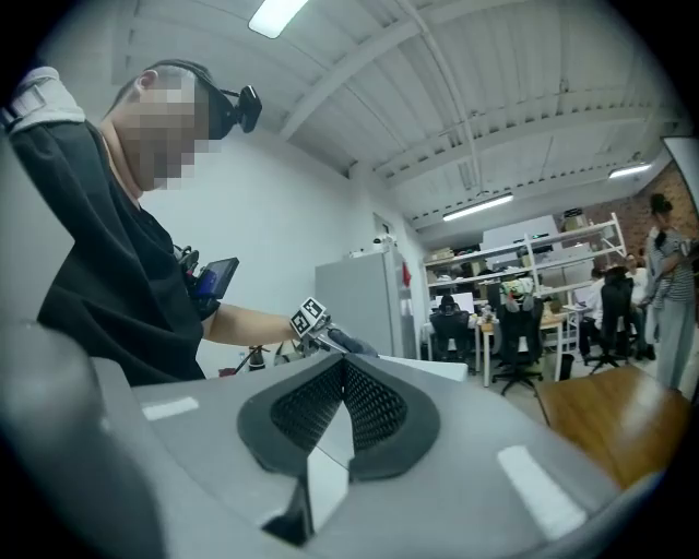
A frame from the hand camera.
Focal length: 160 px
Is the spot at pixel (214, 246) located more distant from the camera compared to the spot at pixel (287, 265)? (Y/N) N
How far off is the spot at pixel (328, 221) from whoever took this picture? 1470 millimetres
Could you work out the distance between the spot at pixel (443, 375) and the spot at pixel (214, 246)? 1159 millimetres
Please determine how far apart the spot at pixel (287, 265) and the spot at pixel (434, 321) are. 1919 millimetres
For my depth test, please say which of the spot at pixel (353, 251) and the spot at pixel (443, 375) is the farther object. the spot at pixel (353, 251)
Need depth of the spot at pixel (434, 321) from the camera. 2019 millimetres
